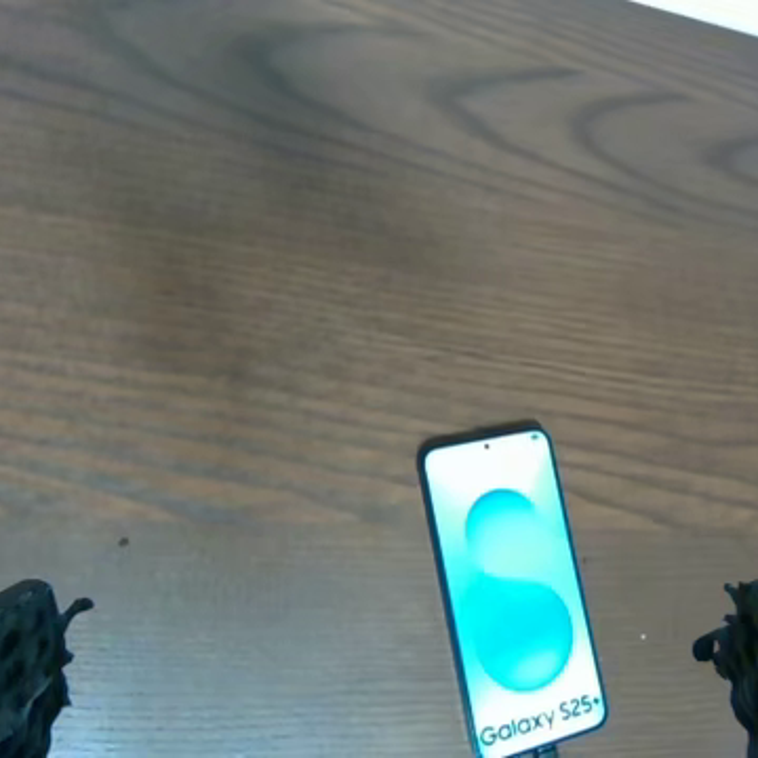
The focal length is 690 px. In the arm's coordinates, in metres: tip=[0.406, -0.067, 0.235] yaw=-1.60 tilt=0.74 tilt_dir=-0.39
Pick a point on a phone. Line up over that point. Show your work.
Phone: at (535, 697)
Spot straight below the gripper: (225, 560)
Gap right in the image ≈ 0.156 m
Gap up in the image ≈ -0.066 m
Image right, in the arm's axes = (cos(yaw), sin(yaw)) = (cos(-1.60), sin(-1.60)) = (-0.029, -1.000)
Image up, in the arm's axes = (-sin(yaw), cos(yaw)) = (1.000, -0.029)
Move = gap right × image right + gap up × image up = 0.156 × (-0.029, -1.000) + (-0.066) × (1.000, -0.029) = (-0.071, -0.154) m
Goal = tip + move = (0.406, -0.067) + (-0.071, -0.154) = (0.335, -0.221) m
Length of the move = √((-0.071)² + (-0.154)²) = 0.170 m
Lined up before moving (within 0.02 m)? 0.170 ≥ 0.02, so no
